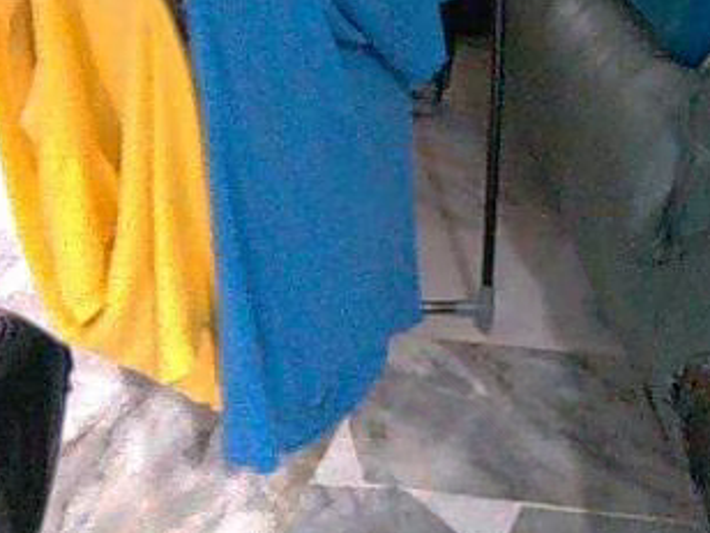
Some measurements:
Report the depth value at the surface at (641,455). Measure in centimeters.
I'd estimate 111.5 cm.
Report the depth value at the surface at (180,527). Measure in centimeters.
I'd estimate 102.2 cm.
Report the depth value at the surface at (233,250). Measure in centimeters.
I'd estimate 73.6 cm.
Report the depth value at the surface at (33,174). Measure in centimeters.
I'd estimate 84.9 cm.
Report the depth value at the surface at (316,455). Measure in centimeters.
I'd estimate 111.3 cm.
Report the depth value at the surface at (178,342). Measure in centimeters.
I'd estimate 81.6 cm.
